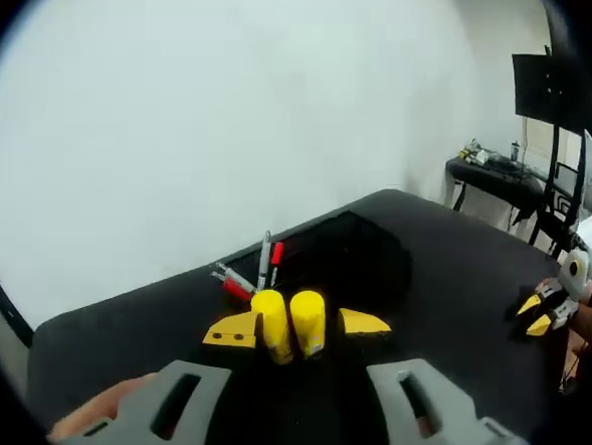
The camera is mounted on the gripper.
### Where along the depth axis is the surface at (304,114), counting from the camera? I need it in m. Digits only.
0.408

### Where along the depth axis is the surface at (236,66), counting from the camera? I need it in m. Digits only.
0.292

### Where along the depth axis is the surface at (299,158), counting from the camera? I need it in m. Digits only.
0.446

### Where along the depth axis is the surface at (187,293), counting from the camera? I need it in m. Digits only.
0.332

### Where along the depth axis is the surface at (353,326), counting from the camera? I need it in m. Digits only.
0.087

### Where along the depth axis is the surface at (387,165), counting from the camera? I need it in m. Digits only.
0.632

